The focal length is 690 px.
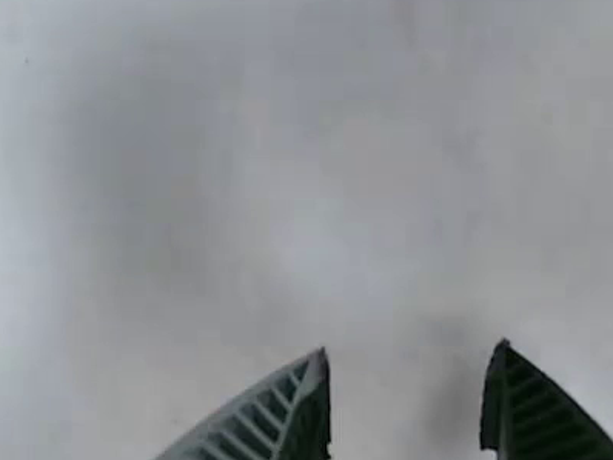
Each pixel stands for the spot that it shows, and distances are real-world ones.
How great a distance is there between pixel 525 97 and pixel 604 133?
0.020 m

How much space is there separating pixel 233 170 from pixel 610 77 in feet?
0.318

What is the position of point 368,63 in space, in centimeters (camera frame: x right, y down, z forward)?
(1.6, -4.2, 17.7)

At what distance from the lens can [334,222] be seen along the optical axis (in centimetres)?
17.6

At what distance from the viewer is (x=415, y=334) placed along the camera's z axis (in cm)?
16.5

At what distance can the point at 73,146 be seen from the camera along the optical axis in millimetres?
211

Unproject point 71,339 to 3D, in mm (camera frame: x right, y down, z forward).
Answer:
(-66, 31, 204)

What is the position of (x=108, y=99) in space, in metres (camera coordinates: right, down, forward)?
(-0.056, -0.037, 0.206)

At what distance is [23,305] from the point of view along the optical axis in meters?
0.212

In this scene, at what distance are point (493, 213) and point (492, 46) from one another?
0.040m

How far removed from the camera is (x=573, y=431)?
10.2 centimetres

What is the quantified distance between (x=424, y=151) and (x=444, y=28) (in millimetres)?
31

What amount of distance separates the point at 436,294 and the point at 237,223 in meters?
0.058

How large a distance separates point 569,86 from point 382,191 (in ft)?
0.164

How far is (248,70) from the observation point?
19.0 cm

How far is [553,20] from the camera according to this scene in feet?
0.524

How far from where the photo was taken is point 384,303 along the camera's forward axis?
169mm

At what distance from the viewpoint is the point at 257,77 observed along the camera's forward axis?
19.0 cm
